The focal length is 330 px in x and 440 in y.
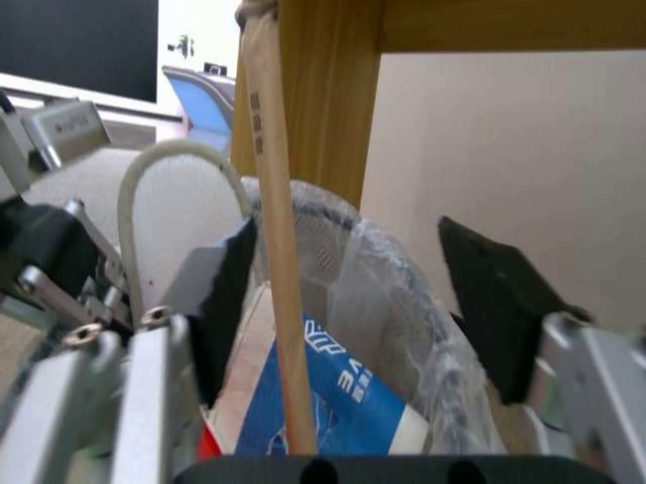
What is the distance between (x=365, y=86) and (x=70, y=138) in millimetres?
739

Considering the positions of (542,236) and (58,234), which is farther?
(542,236)

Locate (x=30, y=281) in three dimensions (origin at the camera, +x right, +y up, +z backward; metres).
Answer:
(-0.158, -0.016, -0.177)

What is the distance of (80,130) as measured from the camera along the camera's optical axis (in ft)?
0.68

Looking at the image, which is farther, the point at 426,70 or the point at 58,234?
the point at 426,70

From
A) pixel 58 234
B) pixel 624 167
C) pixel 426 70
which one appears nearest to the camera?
pixel 58 234

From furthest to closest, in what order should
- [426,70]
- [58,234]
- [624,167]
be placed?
[426,70] → [624,167] → [58,234]

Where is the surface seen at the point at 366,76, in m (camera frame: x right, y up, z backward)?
(0.104, 0.315, -0.837)

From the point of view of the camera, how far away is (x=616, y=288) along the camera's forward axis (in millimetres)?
693

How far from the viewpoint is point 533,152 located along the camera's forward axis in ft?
2.58

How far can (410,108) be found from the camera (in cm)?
100.7

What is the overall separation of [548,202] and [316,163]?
0.55 m

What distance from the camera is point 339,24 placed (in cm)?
73.7

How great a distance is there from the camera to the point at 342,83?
0.79 metres

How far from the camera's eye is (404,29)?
78.4 centimetres

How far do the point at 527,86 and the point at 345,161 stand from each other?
0.45m

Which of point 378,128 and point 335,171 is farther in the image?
point 378,128

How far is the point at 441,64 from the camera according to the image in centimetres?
93.1

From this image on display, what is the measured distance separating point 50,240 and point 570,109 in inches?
35.91

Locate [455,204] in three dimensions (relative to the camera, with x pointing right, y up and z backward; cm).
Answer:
(36.3, 8.0, -92.3)

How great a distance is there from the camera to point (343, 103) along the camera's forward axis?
0.80m

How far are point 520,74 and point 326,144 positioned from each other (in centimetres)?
48.4

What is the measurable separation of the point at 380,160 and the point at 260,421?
3.070 feet
